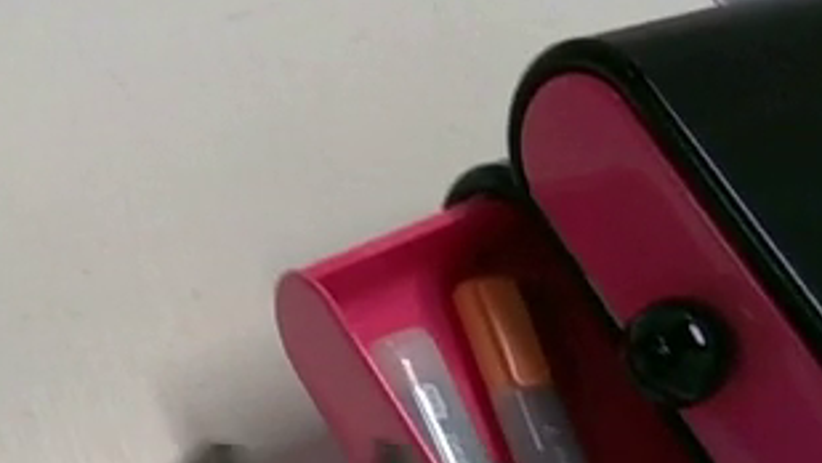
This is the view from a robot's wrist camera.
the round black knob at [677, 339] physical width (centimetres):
2.7
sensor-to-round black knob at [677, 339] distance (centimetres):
27.3
